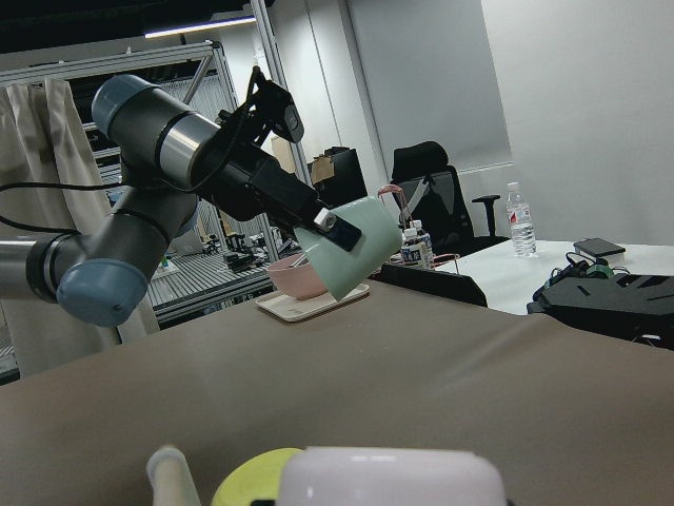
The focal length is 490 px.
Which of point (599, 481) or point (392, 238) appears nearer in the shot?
point (599, 481)

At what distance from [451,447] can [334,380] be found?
0.859 feet

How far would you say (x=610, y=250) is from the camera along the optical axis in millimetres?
1223

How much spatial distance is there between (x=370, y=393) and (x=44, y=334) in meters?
1.436

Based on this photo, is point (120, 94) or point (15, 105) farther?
point (15, 105)

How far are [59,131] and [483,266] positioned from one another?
1.483 meters

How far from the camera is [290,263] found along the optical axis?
1.338 meters

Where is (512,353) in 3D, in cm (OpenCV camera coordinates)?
(23.5, 13.8, 65.8)

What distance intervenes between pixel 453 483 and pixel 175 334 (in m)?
1.212

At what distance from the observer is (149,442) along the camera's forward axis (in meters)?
0.686

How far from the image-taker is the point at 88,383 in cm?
103.2

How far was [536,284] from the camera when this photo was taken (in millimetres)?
1224

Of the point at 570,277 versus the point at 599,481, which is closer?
the point at 599,481

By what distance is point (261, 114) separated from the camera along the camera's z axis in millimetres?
523

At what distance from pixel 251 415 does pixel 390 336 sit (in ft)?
0.907

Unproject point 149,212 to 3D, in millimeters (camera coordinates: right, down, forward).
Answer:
(-214, -44, 552)

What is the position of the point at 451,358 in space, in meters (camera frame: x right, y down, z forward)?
(0.161, 0.153, 0.695)

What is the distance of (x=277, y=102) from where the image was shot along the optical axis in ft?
1.697

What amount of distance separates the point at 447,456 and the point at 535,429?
1.360 ft

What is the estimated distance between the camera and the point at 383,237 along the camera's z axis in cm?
49.7

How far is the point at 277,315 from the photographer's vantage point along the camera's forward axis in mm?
1160

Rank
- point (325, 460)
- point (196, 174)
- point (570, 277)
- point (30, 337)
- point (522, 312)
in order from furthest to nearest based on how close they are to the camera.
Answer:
point (30, 337)
point (522, 312)
point (570, 277)
point (196, 174)
point (325, 460)

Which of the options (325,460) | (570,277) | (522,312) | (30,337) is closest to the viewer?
(325,460)
